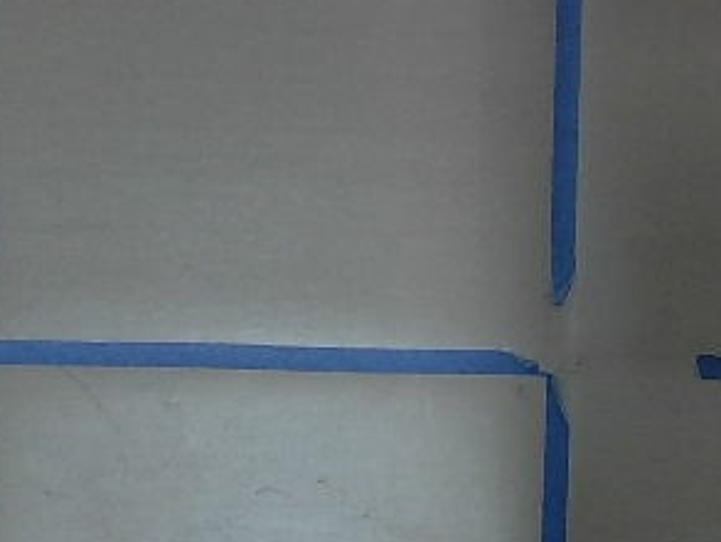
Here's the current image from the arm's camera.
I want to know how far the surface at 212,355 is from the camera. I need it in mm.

~477 mm

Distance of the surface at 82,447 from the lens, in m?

~0.485 m

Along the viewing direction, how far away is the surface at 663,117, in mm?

~451 mm

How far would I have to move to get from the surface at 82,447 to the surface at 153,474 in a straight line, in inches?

~1.2 in

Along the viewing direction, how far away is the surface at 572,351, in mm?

~457 mm

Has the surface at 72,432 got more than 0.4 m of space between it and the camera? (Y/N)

Y

